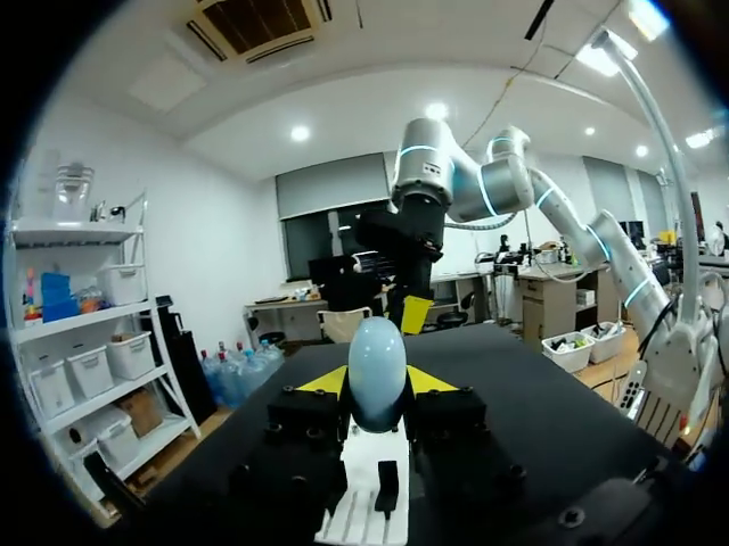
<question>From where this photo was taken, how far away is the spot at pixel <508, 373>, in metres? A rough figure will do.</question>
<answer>around 0.41 metres</answer>
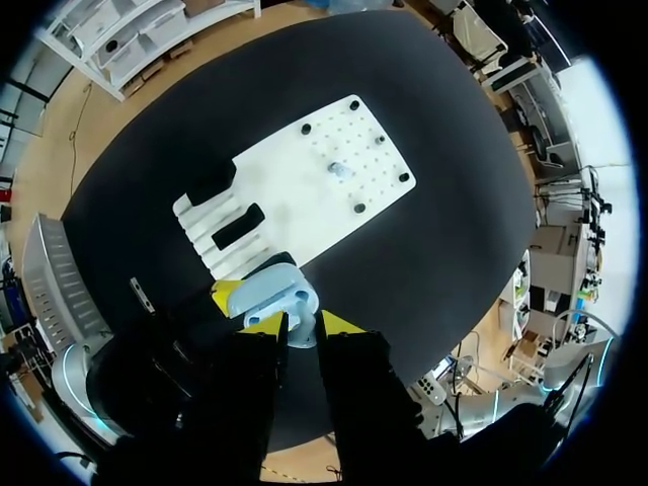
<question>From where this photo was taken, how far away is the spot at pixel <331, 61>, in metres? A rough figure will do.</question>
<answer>around 0.25 metres</answer>
